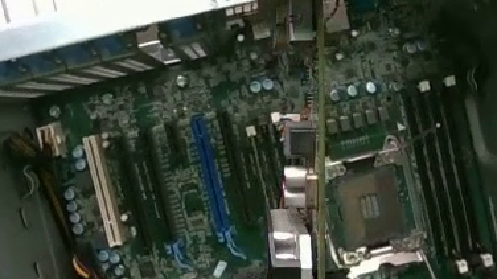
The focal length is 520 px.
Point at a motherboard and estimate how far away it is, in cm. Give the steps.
Position in the image: (173, 155)
Opposite edges: (69, 222), (473, 154)
Apparent size = √((473 - 69)² + (222 - 154)²) = 410 px
Physical size ≈ 32.0 cm
Depth = focal length · physical size / apparent size = 520 · 32.0 / 410 = 40.6 cm
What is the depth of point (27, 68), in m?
0.290
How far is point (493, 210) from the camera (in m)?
0.407
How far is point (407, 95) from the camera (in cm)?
40.7
